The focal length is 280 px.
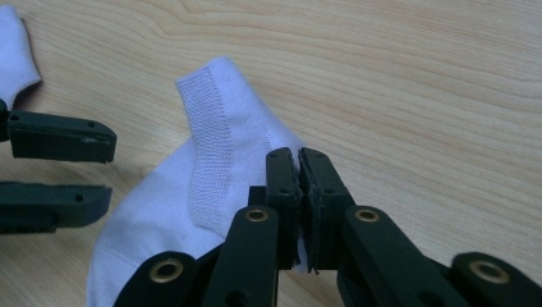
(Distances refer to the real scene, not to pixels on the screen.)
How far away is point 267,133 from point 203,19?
0.142 m

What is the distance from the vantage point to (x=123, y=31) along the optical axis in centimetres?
21.2

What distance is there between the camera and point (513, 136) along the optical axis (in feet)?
0.401

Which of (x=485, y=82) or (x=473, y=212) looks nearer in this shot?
(x=473, y=212)

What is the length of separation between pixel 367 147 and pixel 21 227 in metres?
0.145

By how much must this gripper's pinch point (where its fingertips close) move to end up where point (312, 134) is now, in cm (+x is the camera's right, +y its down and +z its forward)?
(1.2, -1.6, 2.9)

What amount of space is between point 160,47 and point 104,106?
0.182 ft

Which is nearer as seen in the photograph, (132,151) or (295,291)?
(295,291)

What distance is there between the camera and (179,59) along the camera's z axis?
0.185 meters

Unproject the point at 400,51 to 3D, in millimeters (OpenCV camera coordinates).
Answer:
(73, -57, 154)

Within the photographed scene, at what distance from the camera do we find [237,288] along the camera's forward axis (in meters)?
0.049

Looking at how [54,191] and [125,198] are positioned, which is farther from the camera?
[125,198]

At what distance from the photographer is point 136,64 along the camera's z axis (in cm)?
19.1

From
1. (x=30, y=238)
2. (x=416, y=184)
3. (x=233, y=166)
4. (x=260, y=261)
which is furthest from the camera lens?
(x=30, y=238)

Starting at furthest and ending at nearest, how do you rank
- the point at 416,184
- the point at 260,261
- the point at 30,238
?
the point at 30,238 → the point at 416,184 → the point at 260,261

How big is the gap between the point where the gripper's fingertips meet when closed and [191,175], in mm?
41

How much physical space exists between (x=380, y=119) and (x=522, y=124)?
60mm

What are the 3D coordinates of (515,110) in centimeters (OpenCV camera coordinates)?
(11.3, -2.0, 12.7)

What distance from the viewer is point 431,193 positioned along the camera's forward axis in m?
0.118

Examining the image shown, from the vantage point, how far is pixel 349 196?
7.3 centimetres

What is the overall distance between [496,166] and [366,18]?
0.110 meters

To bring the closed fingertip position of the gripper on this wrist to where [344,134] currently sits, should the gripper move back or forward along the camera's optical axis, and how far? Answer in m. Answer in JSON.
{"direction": "forward", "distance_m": 0.025}

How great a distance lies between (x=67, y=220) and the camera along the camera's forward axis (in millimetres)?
107

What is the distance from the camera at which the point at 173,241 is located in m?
0.100

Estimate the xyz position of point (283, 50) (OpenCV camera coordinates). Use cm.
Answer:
(0.8, -6.3, 17.1)

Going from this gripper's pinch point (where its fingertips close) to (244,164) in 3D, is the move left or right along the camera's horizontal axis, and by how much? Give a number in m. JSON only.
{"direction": "left", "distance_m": 0.018}
